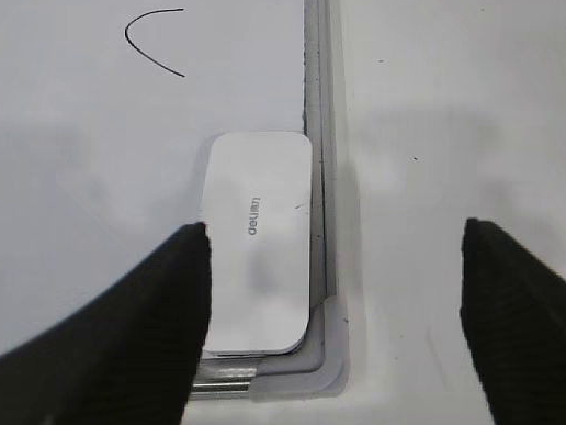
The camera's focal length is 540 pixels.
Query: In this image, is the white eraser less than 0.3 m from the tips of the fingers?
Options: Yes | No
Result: Yes
